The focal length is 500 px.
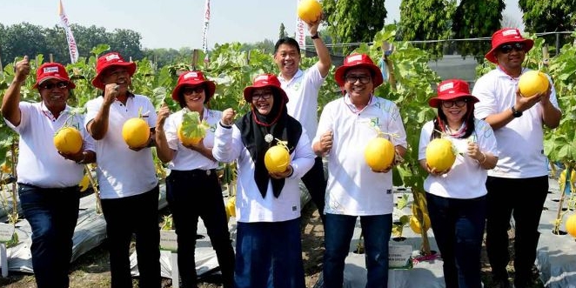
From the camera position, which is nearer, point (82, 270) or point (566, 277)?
point (566, 277)

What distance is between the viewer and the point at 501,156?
12.8ft

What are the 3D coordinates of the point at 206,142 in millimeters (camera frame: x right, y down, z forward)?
(-652, -14, 3962)

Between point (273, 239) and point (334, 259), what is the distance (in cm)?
46

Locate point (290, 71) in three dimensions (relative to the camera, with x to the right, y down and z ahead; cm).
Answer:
(2, -64, 437)

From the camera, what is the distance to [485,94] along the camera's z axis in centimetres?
390

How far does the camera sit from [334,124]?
11.5 feet

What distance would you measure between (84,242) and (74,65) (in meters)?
2.16

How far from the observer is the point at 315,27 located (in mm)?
3938

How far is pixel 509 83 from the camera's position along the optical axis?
3.89 meters

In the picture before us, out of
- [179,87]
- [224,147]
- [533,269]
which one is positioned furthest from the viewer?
[533,269]

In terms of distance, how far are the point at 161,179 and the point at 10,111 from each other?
2978mm

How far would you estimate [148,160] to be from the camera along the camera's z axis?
394 centimetres

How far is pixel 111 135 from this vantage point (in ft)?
12.3

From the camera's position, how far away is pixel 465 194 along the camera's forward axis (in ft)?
11.2

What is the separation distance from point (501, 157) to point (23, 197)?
373cm

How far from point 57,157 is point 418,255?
3411 mm

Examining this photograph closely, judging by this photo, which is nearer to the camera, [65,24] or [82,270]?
[82,270]

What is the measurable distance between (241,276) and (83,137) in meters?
1.67

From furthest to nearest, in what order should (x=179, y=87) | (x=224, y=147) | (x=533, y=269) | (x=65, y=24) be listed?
(x=65, y=24)
(x=533, y=269)
(x=179, y=87)
(x=224, y=147)

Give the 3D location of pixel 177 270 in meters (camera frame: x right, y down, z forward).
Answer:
(-1.07, 1.21, 4.75)

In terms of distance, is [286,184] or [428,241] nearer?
[286,184]

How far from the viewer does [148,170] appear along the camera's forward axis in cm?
392
